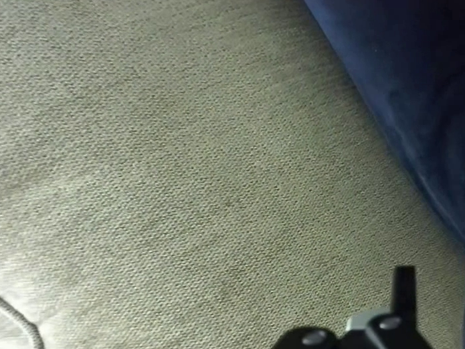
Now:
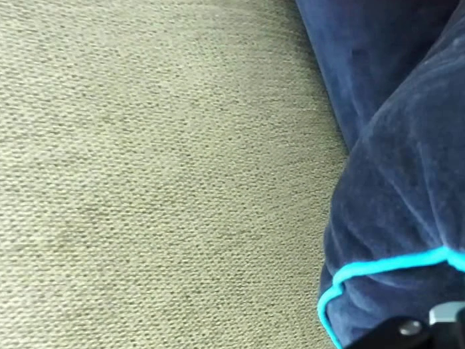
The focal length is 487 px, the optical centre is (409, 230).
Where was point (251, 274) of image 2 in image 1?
[345, 287]
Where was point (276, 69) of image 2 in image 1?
[331, 118]
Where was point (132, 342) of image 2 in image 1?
out of view
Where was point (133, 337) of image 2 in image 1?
hidden
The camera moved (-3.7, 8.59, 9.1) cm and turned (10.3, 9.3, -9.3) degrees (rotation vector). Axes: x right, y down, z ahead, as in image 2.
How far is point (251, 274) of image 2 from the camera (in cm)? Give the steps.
Match in image 1: (345, 287)
Lens distortion: small
Without the rotation = (345, 287) rotated by (-10.3, -9.3, 9.3) degrees = (242, 364)
Shift in y = 364 − 274 = 90 px
Pixels from centre = 364 − 230 = 134 px
Depth = (focal length × move down − pixels from centre × move ahead) / shift = (487 × 8.59 − 134 × 9.1) / 90 = (4183.33 − 1219.4) / 90 = 2963.93 / 90 = 32.9 cm
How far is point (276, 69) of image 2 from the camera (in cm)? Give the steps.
Match in image 1: (331, 118)
Lens distortion: small
Without the rotation = (331, 118) rotated by (-10.3, -9.3, 9.3) degrees = (263, 187)
Shift in y = 187 − 69 = 118 px
Pixels from centre = 187 − 230 = -43 px
Depth = (focal length × move down − pixels from centre × move ahead) / shift = (487 × 8.59 − (-43) × 9.1) / 118 = (4183.33 − (-391.3)) / 118 = 4574.63 / 118 = 38.8 cm
